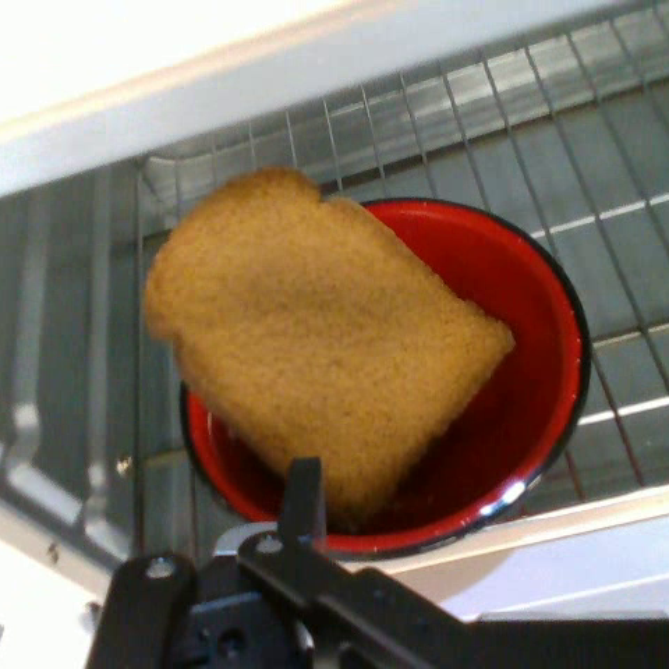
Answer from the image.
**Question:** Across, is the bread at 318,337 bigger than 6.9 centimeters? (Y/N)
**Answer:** Y

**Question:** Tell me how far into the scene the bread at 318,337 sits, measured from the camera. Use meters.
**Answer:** around 0.325 meters

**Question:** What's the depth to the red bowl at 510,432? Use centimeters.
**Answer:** around 31.9 centimeters

